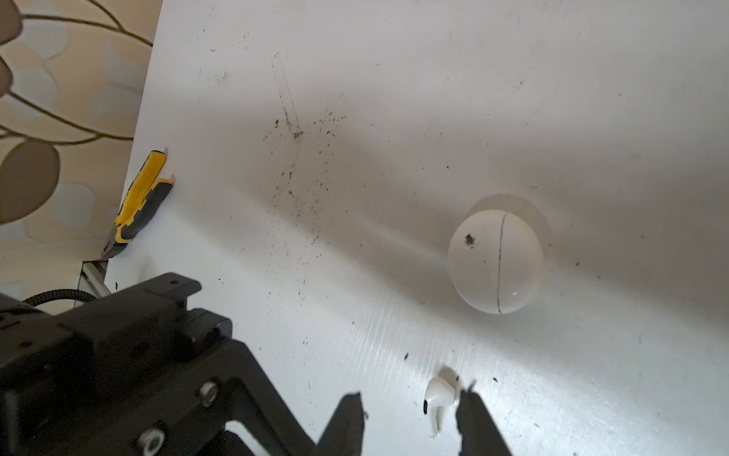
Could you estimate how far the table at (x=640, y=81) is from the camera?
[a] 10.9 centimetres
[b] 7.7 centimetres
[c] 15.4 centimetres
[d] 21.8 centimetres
[c] 15.4 centimetres
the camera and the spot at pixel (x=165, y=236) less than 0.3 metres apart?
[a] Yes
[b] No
[b] No
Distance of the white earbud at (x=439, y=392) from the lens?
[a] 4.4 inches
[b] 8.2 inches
[b] 8.2 inches
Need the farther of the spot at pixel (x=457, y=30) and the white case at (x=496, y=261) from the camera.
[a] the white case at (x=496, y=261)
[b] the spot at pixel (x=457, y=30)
[b] the spot at pixel (x=457, y=30)
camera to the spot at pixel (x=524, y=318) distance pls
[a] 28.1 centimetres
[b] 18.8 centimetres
[b] 18.8 centimetres
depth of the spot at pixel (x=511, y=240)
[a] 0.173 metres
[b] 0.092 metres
[a] 0.173 metres
